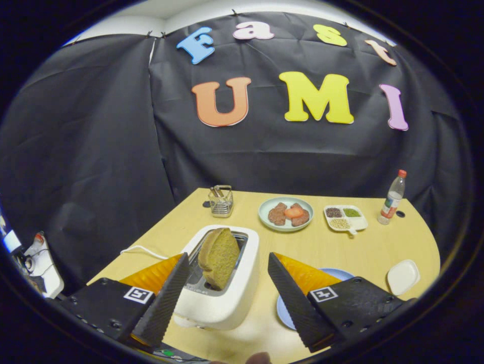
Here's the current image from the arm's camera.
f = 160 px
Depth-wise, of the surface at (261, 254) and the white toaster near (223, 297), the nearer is the white toaster near (223, 297).
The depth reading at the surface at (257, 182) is 86.5 cm.
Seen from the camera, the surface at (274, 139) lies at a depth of 76.3 cm.
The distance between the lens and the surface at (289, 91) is 64.7 cm.
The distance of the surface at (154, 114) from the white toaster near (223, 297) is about 101.0 cm.
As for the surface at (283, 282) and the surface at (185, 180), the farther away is the surface at (185, 180).
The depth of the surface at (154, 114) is 77.5 cm.
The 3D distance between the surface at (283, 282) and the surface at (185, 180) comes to 92.9 cm.
